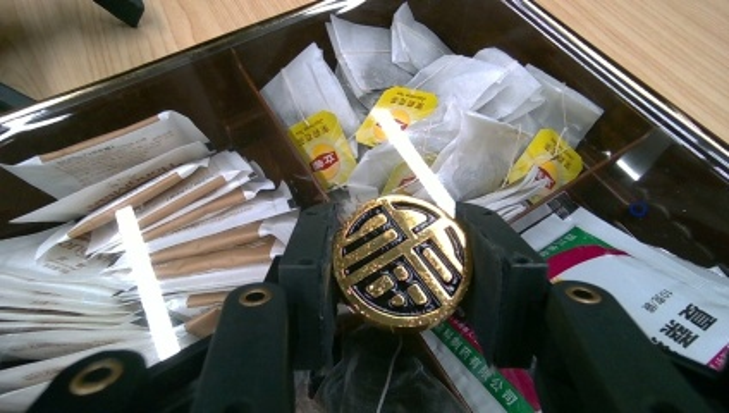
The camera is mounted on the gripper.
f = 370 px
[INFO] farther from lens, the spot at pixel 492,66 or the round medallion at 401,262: the spot at pixel 492,66
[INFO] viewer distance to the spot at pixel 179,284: 12 cm
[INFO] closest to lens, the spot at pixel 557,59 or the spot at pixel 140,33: the spot at pixel 557,59
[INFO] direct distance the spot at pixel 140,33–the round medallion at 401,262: 26 cm
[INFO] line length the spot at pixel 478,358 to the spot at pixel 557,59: 13 cm
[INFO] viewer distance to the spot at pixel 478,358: 12 cm
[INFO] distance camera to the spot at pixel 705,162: 13 cm
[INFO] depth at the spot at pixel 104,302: 11 cm
